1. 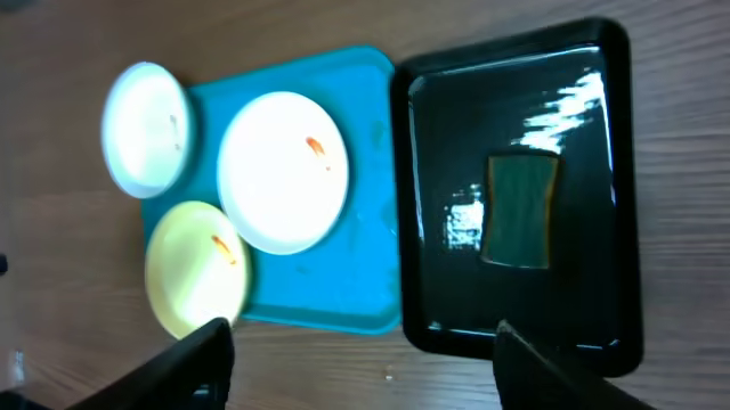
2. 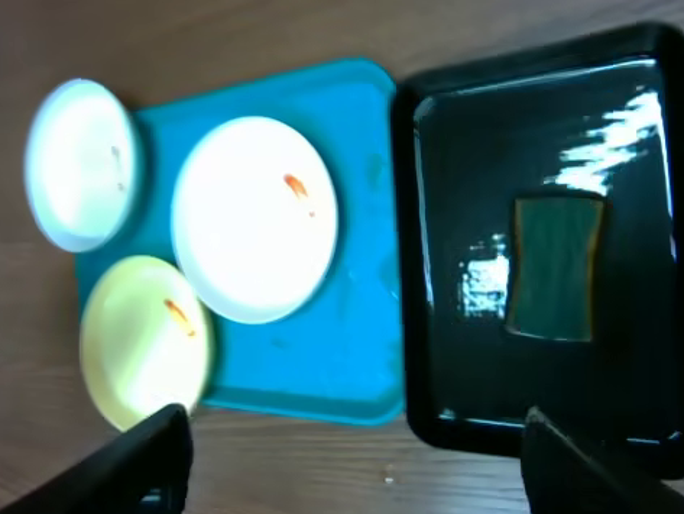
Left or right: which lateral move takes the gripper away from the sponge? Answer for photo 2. Left
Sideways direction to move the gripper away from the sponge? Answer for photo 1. Left
